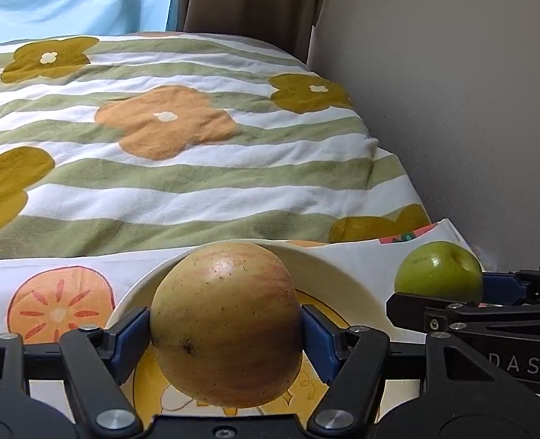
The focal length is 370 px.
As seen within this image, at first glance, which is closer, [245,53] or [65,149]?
[65,149]

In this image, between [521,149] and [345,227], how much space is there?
439 mm

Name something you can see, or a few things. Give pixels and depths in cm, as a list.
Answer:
- flowered striped duvet [131,143]: 64.7 cm
- cream plate [336,281]: 26.6 cm
- large yellow-red apple [226,323]: 11.5 cm

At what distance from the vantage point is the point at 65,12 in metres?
1.080

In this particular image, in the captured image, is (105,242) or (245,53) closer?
(105,242)

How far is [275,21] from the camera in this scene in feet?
4.188

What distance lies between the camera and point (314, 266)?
268 mm

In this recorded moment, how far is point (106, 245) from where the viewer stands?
1.600 feet

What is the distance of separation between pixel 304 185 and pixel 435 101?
0.472m

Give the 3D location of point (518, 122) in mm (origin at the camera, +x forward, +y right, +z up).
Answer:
(634, 530, 203)

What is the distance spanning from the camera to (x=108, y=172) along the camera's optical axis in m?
0.579

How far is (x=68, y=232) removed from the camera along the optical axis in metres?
0.472

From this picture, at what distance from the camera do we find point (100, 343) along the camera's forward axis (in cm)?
9.9

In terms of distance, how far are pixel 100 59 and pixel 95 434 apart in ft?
3.324

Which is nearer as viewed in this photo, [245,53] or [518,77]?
[518,77]

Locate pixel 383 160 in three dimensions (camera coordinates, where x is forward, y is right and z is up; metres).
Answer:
(0.747, 0.240, 0.123)

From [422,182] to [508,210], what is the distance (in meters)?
0.281

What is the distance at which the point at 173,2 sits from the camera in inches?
47.24
